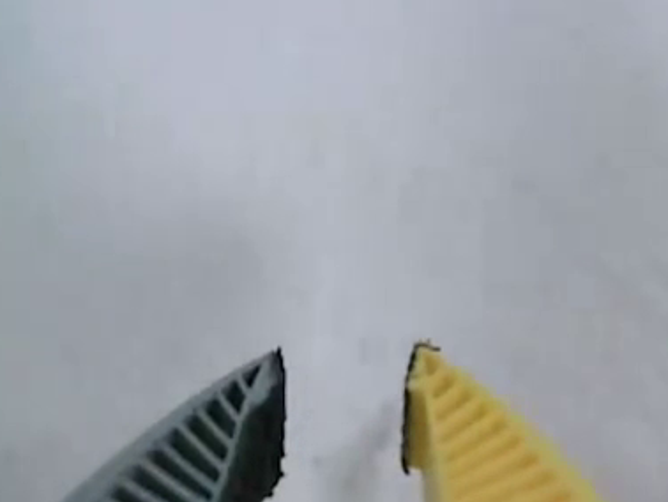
**Question:** i need the depth for the spot at pixel column 412, row 105
No need to be exact.
**Answer:** Around 22 cm

**Question:** If I'm looking through this camera, how far away is the spot at pixel column 626, row 11? No need to be exact.
**Answer:** Around 22 cm

**Question:** What's the depth of the spot at pixel column 511, row 165 in this frame? No need to be exact.
**Answer:** Around 21 cm

**Question:** How big is the depth gap between the spot at pixel column 202, row 204 and the spot at pixel column 189, row 488? No need to be exact.
**Answer:** Around 11 cm

**Question:** Give me the depth of the spot at pixel column 405, row 98. No need to be exact.
**Answer:** Around 22 cm

